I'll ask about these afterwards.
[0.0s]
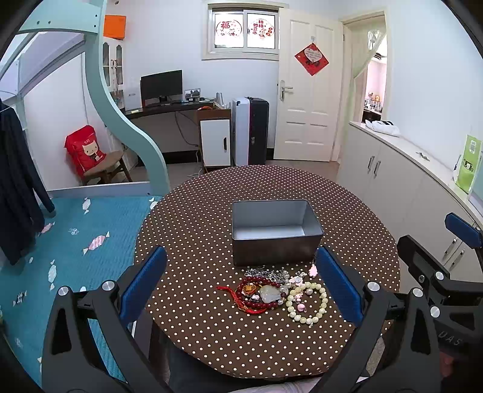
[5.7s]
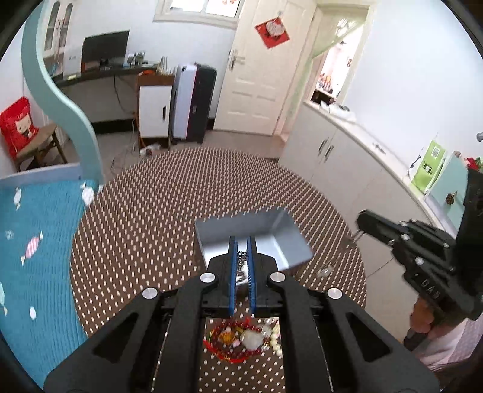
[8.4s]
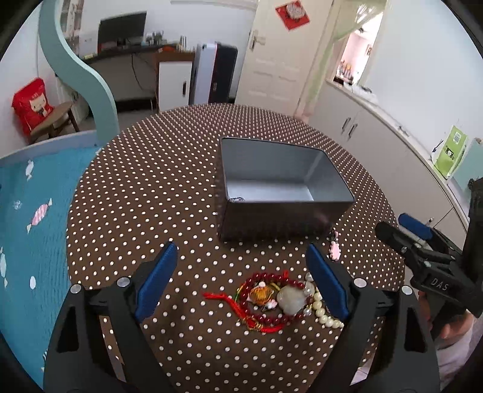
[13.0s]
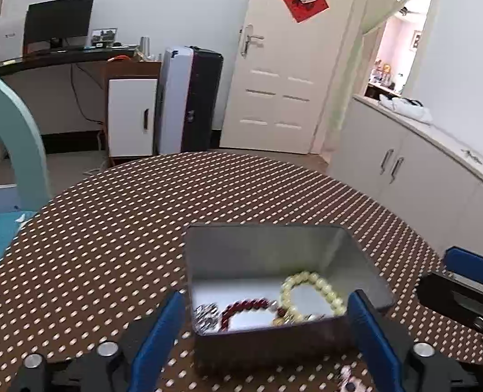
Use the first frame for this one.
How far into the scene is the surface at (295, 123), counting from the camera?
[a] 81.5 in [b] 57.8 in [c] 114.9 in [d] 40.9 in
a
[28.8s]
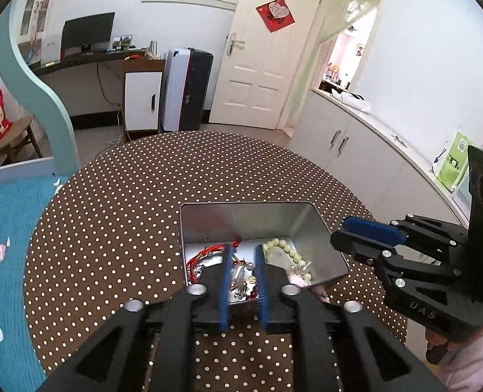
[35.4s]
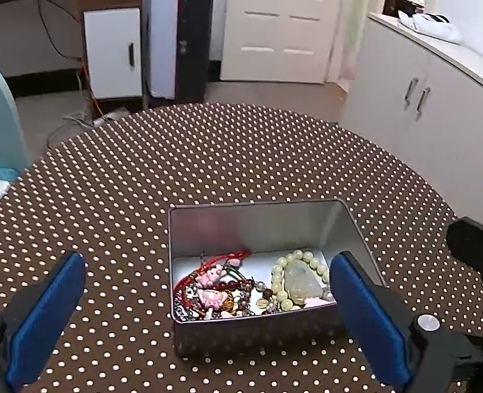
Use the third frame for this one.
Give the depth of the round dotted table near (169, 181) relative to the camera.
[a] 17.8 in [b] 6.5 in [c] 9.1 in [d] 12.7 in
c
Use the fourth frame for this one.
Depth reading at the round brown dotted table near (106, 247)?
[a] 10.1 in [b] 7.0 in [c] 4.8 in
a
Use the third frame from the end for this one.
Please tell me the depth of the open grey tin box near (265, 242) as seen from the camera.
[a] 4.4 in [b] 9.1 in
b
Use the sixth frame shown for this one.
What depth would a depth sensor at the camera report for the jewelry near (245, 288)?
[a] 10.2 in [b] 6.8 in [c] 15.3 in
a
